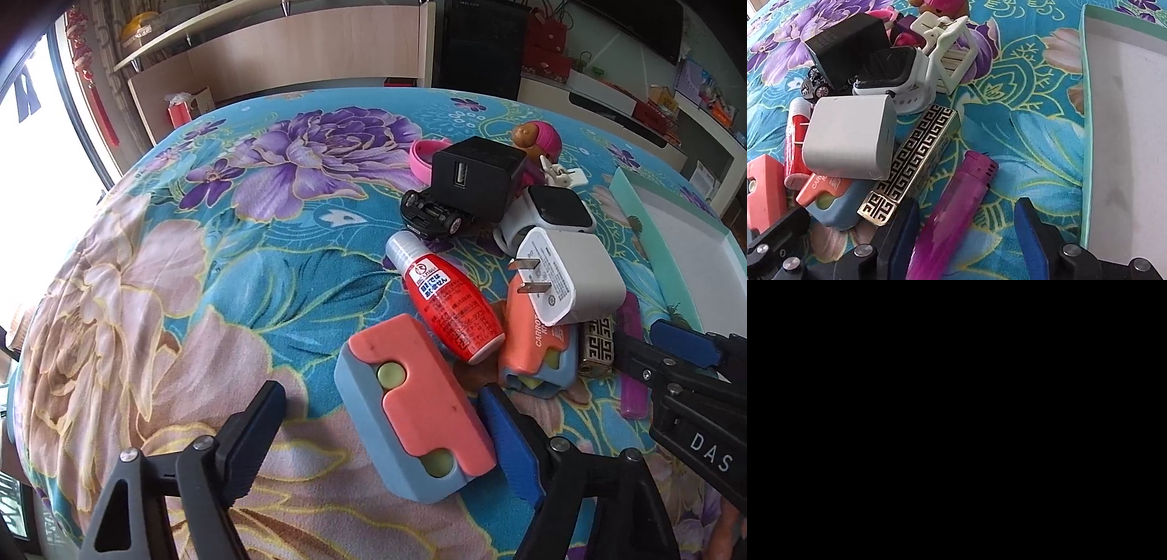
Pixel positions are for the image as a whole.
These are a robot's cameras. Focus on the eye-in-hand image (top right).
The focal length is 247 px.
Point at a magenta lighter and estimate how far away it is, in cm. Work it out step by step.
Location: (952, 222)
Edge pixels: (931, 213), (966, 232)
Size in pixels = √((966 − 931)² + (232 − 213)²) = 40 px
Actual size ≈ 2.0 cm
Depth = focal length × actual size / size in pixels = 247 × 2.0 / 40 = 12.3 cm
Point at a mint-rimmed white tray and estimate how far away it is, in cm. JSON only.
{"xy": [1090, 105], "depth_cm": 11.9}
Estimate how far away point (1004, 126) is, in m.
0.152
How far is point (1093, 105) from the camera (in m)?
0.152
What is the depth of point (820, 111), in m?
0.112
